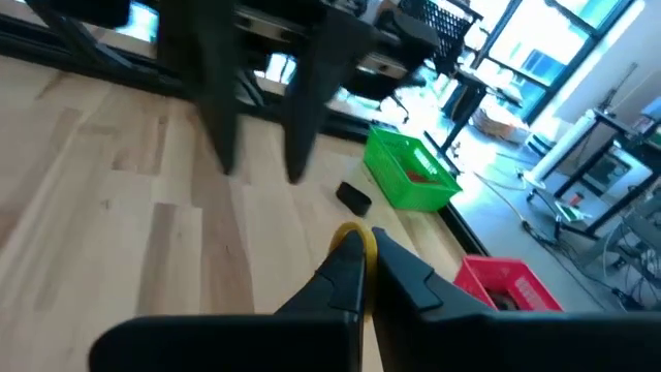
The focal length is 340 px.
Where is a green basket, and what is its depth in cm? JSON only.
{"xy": [411, 156], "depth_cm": 60.9}
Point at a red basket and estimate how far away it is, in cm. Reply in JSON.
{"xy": [503, 275], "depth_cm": 41.2}
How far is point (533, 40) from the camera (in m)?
4.100
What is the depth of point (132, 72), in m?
0.448
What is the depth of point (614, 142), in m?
2.927
